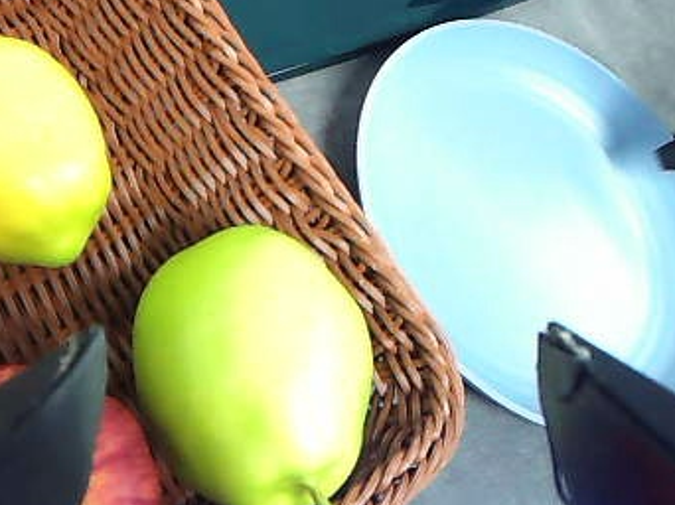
What is the lateral distance, with direction, from the gripper tips to the lemon?
Left by 3.6 inches.

How far in the gripper's pointing direction does the lemon lie beyond the fingertips?
5.2 inches.

